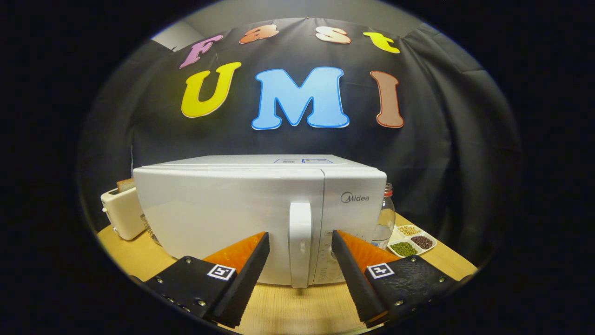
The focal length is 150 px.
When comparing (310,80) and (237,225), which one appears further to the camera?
(310,80)

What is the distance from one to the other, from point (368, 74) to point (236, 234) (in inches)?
27.62

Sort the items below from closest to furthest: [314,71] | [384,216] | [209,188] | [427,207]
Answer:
[209,188]
[384,216]
[314,71]
[427,207]

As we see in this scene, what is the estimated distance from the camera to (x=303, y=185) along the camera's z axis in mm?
141

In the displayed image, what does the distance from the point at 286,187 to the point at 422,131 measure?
2.210ft

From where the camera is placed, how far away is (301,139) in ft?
1.600

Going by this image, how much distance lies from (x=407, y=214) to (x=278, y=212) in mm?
660

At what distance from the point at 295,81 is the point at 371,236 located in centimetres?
55.8

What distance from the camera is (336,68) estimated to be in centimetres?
43.8

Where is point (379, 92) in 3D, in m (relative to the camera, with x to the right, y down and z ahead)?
(0.303, -0.358, 0.453)

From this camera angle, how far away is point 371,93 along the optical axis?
1.490 ft

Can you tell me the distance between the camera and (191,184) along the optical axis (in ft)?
0.448

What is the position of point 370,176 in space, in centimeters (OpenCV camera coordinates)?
(6.9, 0.4, 14.2)

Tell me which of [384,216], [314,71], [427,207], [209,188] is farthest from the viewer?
[427,207]

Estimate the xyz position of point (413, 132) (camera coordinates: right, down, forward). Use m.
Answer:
(0.468, -0.194, 0.485)

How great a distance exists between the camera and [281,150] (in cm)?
49.5

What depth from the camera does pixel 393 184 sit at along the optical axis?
0.530 m

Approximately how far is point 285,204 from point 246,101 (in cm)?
49.6

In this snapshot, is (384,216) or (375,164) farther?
(375,164)

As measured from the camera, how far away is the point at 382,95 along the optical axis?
0.456 m

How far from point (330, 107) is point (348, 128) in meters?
0.104

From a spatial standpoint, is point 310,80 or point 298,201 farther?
point 310,80

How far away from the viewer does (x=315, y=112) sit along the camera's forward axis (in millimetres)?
468
